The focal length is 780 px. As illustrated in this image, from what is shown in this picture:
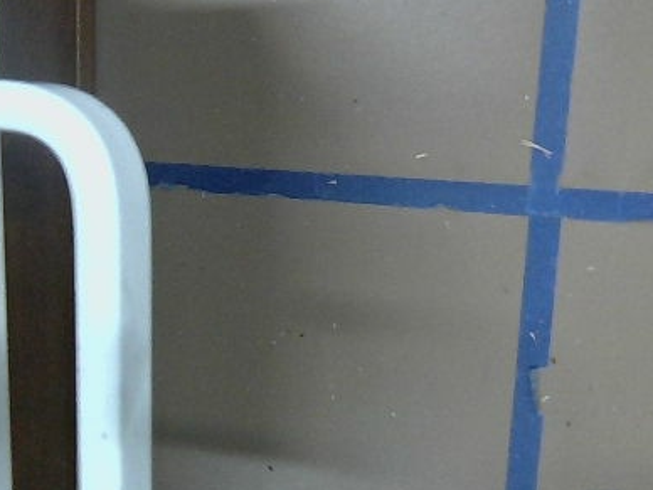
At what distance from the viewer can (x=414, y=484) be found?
27.8 cm

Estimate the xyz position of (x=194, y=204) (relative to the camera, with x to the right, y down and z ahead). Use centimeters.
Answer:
(-4.8, -1.5, 28.1)

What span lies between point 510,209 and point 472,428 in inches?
3.00

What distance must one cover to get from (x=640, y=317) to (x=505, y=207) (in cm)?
5.4

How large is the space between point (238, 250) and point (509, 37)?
4.59 inches

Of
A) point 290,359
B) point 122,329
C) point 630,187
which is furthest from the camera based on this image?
point 290,359

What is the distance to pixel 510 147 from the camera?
253 mm

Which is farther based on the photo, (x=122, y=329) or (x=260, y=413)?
(x=260, y=413)

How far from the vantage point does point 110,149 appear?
0.439 feet

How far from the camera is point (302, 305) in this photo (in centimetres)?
27.7

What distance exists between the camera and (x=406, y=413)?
10.82 inches

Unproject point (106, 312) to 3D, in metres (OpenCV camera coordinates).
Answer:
(-0.038, 0.012, 0.132)

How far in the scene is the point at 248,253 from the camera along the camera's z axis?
27.9 cm

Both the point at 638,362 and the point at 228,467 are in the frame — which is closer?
the point at 638,362

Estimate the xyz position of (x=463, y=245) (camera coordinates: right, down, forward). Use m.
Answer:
(0.045, 0.000, 0.261)

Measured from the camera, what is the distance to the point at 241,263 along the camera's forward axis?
28.0 centimetres

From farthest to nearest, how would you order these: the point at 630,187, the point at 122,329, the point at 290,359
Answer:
1. the point at 290,359
2. the point at 630,187
3. the point at 122,329

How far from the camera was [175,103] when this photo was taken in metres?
0.276

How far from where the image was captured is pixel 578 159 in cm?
24.9

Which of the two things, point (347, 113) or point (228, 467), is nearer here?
point (347, 113)

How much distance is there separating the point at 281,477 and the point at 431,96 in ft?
0.484

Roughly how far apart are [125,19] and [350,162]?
0.097 m

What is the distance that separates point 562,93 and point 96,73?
0.535ft
